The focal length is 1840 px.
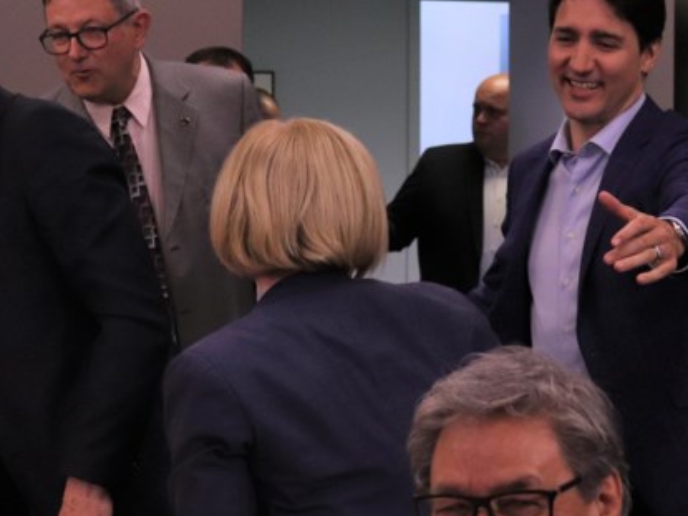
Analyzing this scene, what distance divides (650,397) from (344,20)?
210 inches

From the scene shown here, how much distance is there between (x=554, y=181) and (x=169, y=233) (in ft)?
2.91

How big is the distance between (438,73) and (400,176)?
1.76 feet

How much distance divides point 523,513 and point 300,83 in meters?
6.69

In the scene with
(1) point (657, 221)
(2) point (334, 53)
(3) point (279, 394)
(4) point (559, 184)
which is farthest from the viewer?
(2) point (334, 53)

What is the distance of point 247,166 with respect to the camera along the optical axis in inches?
94.2

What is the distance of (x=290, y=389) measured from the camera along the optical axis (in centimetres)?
228

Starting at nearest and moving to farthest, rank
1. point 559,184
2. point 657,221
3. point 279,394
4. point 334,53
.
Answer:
point 279,394, point 657,221, point 559,184, point 334,53

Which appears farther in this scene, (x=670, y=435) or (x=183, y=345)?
(x=183, y=345)

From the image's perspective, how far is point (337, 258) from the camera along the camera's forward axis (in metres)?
2.37

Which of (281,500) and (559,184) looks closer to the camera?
(281,500)

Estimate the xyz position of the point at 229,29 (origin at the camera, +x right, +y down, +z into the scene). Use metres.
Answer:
(-0.32, -0.63, 5.11)

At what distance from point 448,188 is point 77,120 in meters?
2.21

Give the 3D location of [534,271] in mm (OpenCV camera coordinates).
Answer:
(360, 25, 3461)

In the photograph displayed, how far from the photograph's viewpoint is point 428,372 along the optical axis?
237 cm

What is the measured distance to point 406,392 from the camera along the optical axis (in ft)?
7.72

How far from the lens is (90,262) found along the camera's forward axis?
2.96 meters

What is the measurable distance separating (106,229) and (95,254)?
0.05 meters

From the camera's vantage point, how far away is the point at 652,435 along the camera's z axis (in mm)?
3300

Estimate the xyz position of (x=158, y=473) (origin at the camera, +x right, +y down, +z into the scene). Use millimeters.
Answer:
(-302, 351, 3032)

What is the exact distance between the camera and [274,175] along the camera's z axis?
2375 mm

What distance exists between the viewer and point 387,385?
7.70ft
